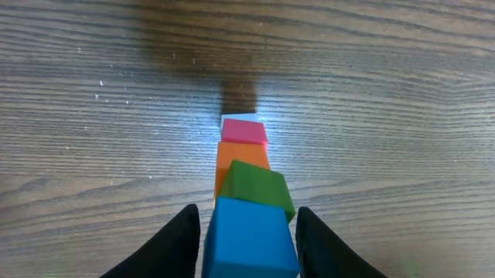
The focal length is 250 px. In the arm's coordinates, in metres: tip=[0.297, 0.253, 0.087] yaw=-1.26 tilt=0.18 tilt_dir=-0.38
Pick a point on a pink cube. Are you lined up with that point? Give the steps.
Pink cube: at (243, 131)
Where the gripper would land: (241, 121)
Offset right in the picture ≈ 0.000 m
Offset up in the picture ≈ 0.007 m (measured parallel to the ground, though from here the point appears below the landing spot)
Picture right, in the arm's axes = (cos(yaw), sin(yaw)) = (cos(-1.26), sin(-1.26)) = (0.306, -0.952)
Picture up, in the arm's axes = (-sin(yaw), cos(yaw)) = (0.952, 0.306)
Move = offset right × picture right + offset up × picture up = 0.000 × (0.306, -0.952) + 0.007 × (0.952, 0.306) = (0.007, 0.002) m
New position = tip + move = (0.297, 0.253) + (0.007, 0.002) = (0.304, 0.255) m
Distance to move = √(0.007² + 0.002²) = 0.007 m
Lined up (within 0.02 m)? 0.007 < 0.02, so yes
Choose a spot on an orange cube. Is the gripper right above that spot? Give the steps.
Orange cube: at (248, 153)
Where the gripper would land: (241, 121)
Offset right in the picture ≈ 0.002 m
Offset up in the picture ≈ 0.006 m (measured parallel to the ground, though from here the point appears below the landing spot)
Picture right, in the arm's axes = (cos(yaw), sin(yaw)) = (cos(-1.26), sin(-1.26)) = (0.306, -0.952)
Picture up, in the arm's axes = (-sin(yaw), cos(yaw)) = (0.952, 0.306)
Move = offset right × picture right + offset up × picture up = 0.002 × (0.306, -0.952) + 0.006 × (0.952, 0.306) = (0.006, 0.000) m
New position = tip + move = (0.297, 0.253) + (0.006, 0.000) = (0.303, 0.253) m
Distance to move = √(0.006² + 0.000²) = 0.006 m
Lined up (within 0.02 m)? 0.006 < 0.02, so yes
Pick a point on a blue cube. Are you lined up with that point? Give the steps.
Blue cube: at (250, 251)
Where the gripper would land: (241, 121)
Offset right in the picture ≈ -0.001 m
Offset up in the picture ≈ 0.008 m (measured parallel to the ground, though from here the point appears below the landing spot)
Picture right, in the arm's axes = (cos(yaw), sin(yaw)) = (cos(-1.26), sin(-1.26)) = (0.306, -0.952)
Picture up, in the arm's axes = (-sin(yaw), cos(yaw)) = (0.952, 0.306)
Move = offset right × picture right + offset up × picture up = -0.001 × (0.306, -0.952) + 0.008 × (0.952, 0.306) = (0.007, 0.003) m
New position = tip + move = (0.297, 0.253) + (0.007, 0.003) = (0.304, 0.256) m
Distance to move = √(0.007² + 0.003²) = 0.008 m
Lined up (within 0.02 m)? 0.008 < 0.02, so yes
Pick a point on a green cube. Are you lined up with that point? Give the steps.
Green cube: at (255, 184)
Where the gripper would land: (241, 121)
Offset right in the picture ≈ 0.003 m
Offset up in the picture ≈ 0.010 m (measured parallel to the ground, though from here the point appears below the landing spot)
Picture right, in the arm's axes = (cos(yaw), sin(yaw)) = (cos(-1.26), sin(-1.26)) = (0.306, -0.952)
Picture up, in the arm's axes = (-sin(yaw), cos(yaw)) = (0.952, 0.306)
Move = offset right × picture right + offset up × picture up = 0.003 × (0.306, -0.952) + 0.010 × (0.952, 0.306) = (0.010, 0.000) m
New position = tip + move = (0.297, 0.253) + (0.010, 0.000) = (0.307, 0.253) m
Distance to move = √(0.010² + 0.000²) = 0.010 m
Lined up (within 0.02 m)? 0.010 < 0.02, so yes
